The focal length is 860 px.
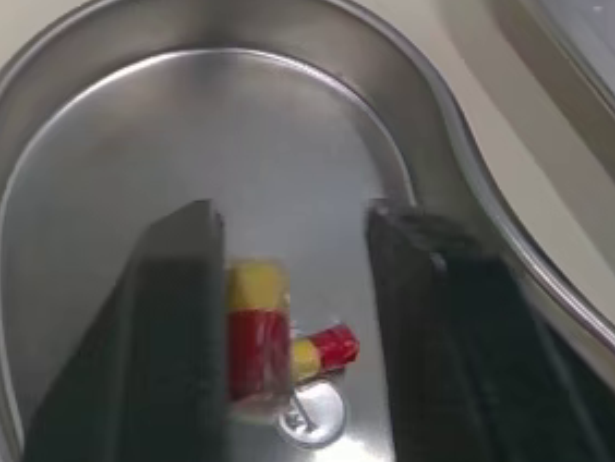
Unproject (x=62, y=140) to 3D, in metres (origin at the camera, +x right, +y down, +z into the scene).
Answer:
(-0.056, -0.020, 0.189)

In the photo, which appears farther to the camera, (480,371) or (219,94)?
(219,94)

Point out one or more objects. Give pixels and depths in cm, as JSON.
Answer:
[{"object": "red-yellow capsule", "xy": [254, 317], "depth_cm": 10.8}]

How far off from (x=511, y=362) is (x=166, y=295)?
29 millimetres

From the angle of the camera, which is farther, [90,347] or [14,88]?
[14,88]

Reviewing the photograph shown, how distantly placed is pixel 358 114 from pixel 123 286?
0.14m

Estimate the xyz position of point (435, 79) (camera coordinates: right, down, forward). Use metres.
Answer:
(0.029, -0.034, 0.196)

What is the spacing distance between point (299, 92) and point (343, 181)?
0.089ft

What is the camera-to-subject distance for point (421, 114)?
19.7 cm

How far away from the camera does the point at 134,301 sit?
0.07 metres

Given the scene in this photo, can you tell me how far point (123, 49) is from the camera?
199 mm

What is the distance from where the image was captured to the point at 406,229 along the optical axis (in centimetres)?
8.9

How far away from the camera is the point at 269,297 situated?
11.3cm

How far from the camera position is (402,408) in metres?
0.09

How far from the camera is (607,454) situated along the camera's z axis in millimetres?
65

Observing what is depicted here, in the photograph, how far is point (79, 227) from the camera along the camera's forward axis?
0.590 feet

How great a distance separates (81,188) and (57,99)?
0.077 feet

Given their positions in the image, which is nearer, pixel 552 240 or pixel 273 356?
pixel 273 356
